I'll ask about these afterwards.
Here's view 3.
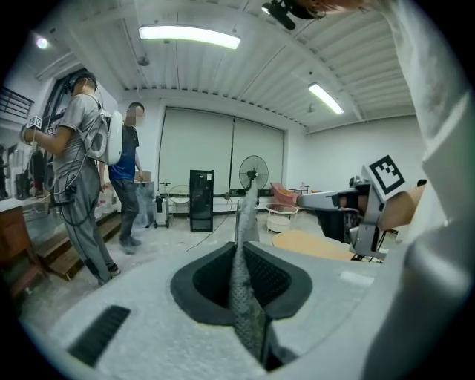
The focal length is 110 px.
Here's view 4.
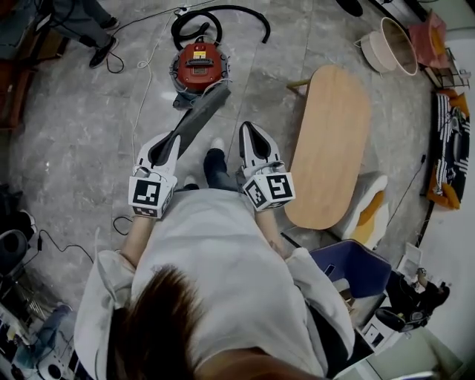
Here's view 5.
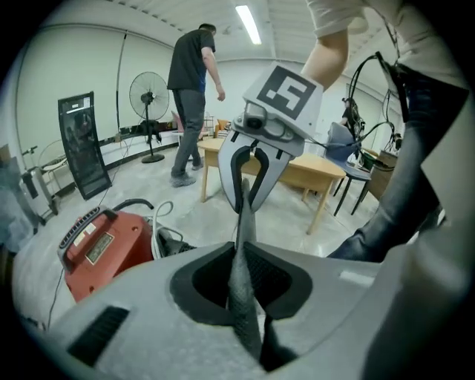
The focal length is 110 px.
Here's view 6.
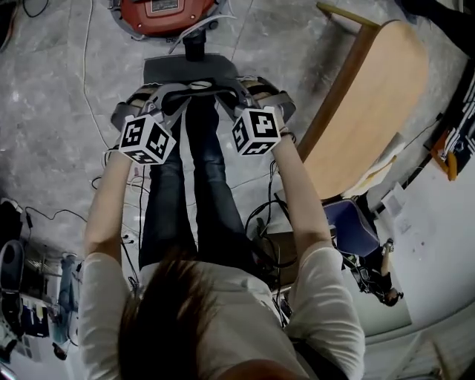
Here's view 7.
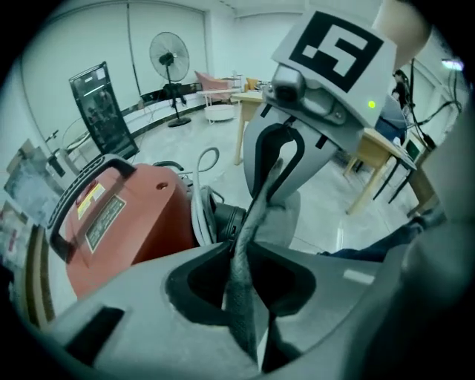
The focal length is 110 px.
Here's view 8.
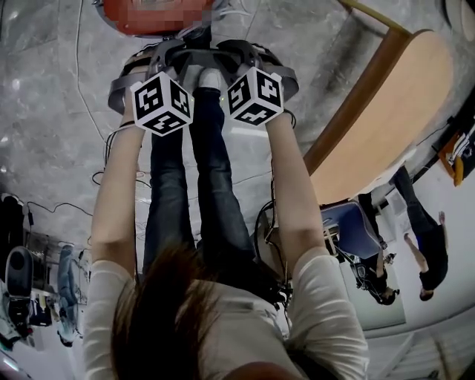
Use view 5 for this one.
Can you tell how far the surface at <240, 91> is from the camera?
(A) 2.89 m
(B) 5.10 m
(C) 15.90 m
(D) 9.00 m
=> A
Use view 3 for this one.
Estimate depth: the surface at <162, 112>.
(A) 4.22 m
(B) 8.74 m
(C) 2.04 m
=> C
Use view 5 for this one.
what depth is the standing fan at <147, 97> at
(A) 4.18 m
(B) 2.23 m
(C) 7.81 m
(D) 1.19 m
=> D
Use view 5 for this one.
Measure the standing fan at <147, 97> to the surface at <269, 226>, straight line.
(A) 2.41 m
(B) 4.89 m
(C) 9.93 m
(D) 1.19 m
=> A
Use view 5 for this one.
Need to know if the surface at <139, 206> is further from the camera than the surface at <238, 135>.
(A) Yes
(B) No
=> A
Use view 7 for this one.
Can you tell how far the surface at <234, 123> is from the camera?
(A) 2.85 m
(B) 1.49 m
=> B
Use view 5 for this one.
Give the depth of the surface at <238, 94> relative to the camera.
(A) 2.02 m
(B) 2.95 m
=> B
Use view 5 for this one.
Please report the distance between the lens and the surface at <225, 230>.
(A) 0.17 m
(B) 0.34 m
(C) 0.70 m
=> C
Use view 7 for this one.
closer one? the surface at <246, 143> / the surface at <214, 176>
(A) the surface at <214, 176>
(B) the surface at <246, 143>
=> B
